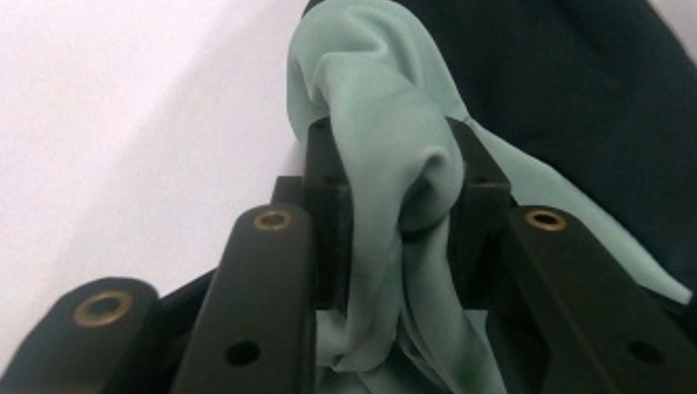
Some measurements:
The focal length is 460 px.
<question>Is the distance from the camera to the green cloth at x=386, y=124 smaller than the distance from the camera to the spot at x=36, y=5? (yes/no)</question>
<answer>Yes.</answer>
<question>How long would a straight line from the spot at x=245, y=36 to the spot at x=587, y=248 be (mm)? Leave out the unit.</question>
<answer>132</answer>
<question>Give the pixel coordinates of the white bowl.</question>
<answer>Not in view.</answer>
<question>distance from camera to the spot at x=471, y=344 (mm)? Leave out the unit.</question>
<answer>95</answer>
